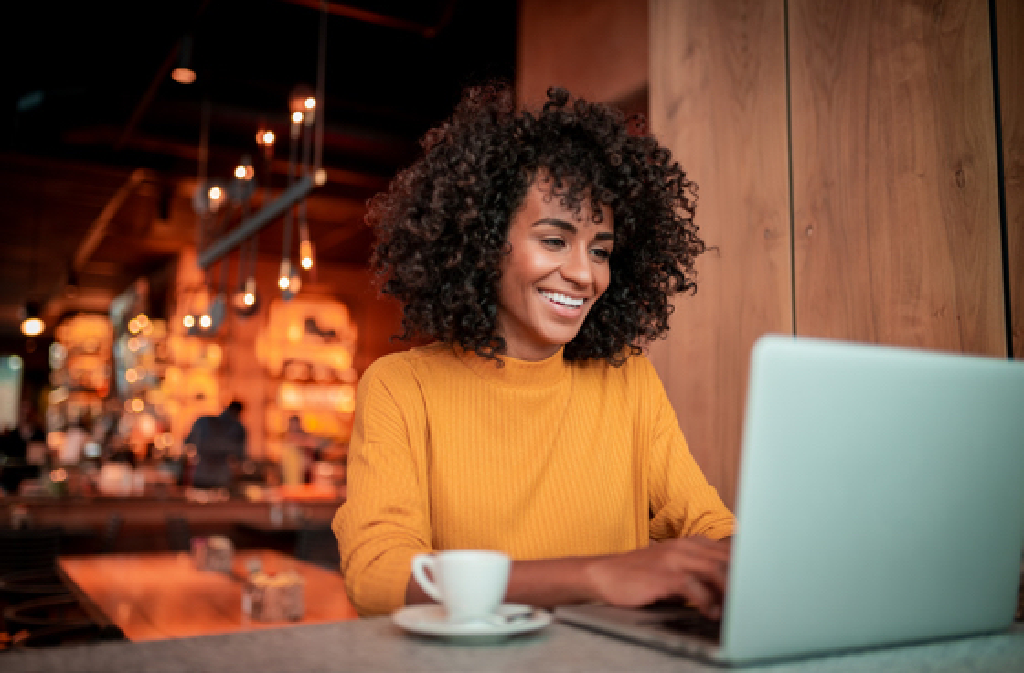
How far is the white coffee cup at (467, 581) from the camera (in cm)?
83.1
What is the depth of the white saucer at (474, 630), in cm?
80.3
